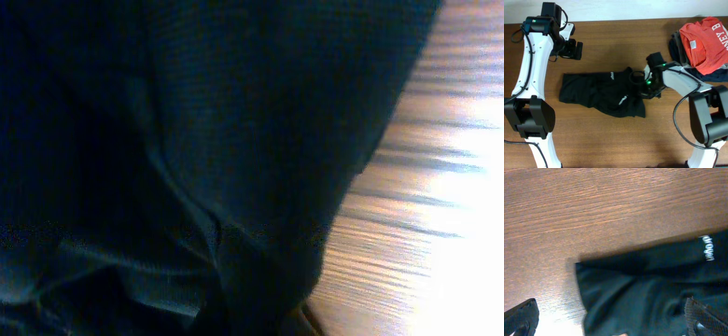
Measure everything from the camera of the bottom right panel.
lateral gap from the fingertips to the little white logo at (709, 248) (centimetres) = 17 right
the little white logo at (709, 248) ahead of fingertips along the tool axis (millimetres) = 169
